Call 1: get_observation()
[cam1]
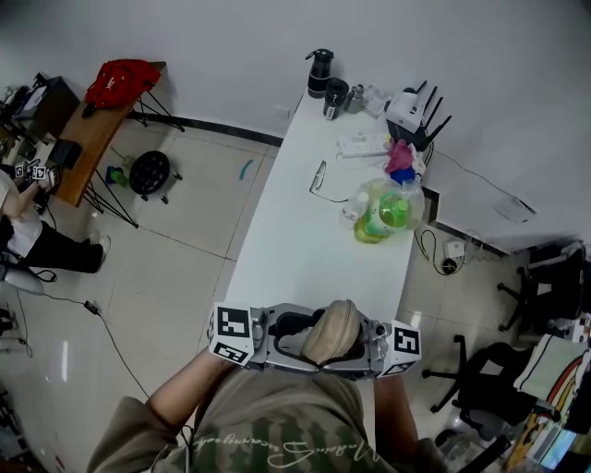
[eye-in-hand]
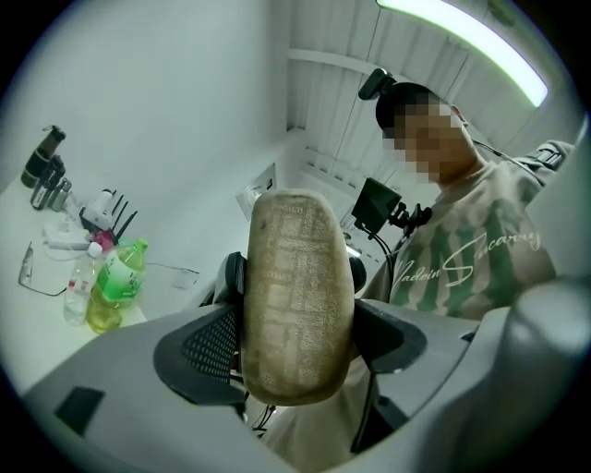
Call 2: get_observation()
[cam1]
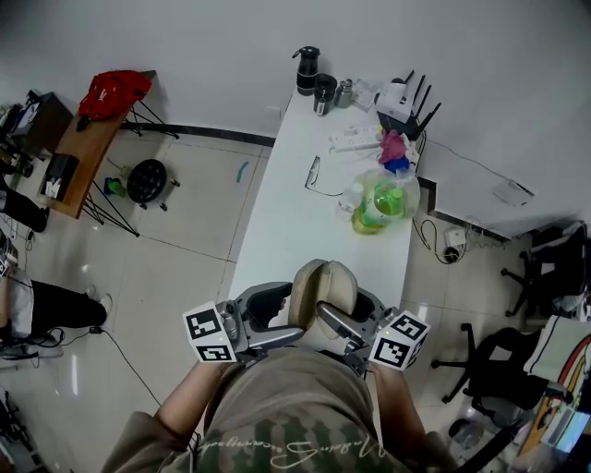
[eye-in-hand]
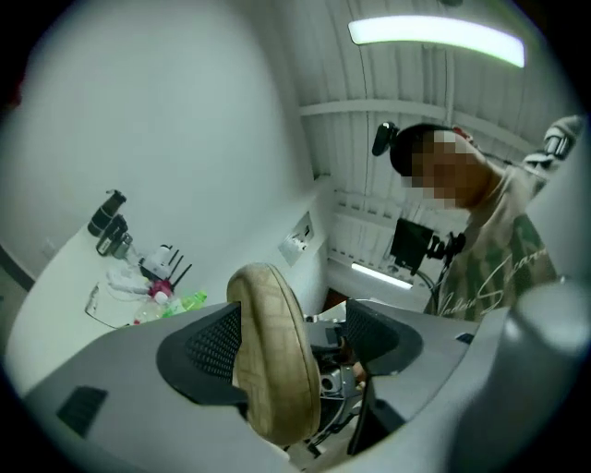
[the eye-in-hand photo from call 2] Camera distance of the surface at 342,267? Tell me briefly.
It's about 3.75 meters away.
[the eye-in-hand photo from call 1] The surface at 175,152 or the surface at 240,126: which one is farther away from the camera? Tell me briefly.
My answer is the surface at 240,126.
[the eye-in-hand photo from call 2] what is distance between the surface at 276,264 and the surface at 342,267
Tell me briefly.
roughly 2.81 meters
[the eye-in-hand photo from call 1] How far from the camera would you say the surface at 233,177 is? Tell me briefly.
The camera is 1.21 meters from the surface at 233,177.
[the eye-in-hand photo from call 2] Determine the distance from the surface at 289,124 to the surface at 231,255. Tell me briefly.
About 1.47 meters apart.
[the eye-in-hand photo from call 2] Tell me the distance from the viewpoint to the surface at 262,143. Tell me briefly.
Maybe 1.10 meters.
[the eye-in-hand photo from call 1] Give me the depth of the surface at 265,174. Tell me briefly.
The surface at 265,174 sits about 1.44 meters away.
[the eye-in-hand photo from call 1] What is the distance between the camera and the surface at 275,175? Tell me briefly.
I'd say 1.60 meters.
